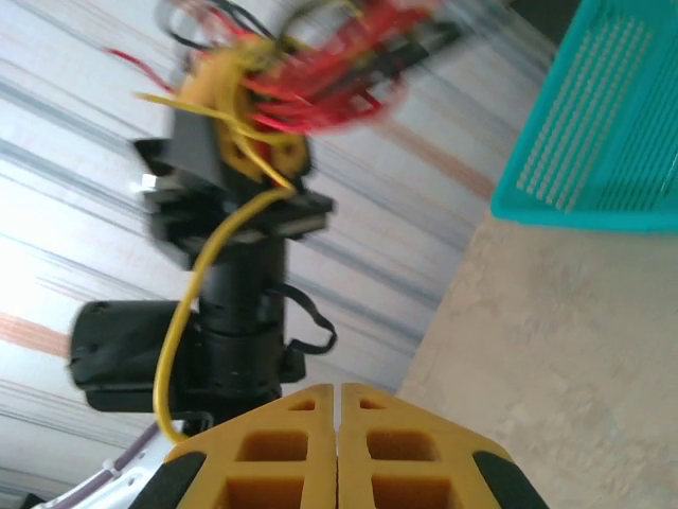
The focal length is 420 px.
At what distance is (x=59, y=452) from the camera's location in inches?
24.64

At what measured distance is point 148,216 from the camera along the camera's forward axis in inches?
8.39

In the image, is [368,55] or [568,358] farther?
[568,358]

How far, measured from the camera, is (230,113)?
0.635 ft

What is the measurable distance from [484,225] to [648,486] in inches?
16.20

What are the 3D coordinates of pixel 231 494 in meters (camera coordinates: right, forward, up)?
(-0.015, 0.060, -0.035)

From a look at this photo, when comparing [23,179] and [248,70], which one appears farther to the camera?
[23,179]

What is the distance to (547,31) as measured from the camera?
2.309 feet

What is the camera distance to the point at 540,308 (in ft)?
1.64

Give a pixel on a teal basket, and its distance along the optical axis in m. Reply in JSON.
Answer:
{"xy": [605, 138], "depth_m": 0.503}

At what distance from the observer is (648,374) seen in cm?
36.3

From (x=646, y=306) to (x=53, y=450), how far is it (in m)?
0.80

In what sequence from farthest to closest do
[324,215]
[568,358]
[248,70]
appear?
1. [568,358]
2. [324,215]
3. [248,70]

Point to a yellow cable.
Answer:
(197, 286)

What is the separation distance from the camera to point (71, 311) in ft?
1.99

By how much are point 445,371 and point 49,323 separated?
0.58 metres

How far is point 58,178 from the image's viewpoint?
577 mm

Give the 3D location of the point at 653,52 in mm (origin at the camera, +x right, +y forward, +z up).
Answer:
(384, 502, 242)

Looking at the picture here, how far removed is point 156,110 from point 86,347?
458mm
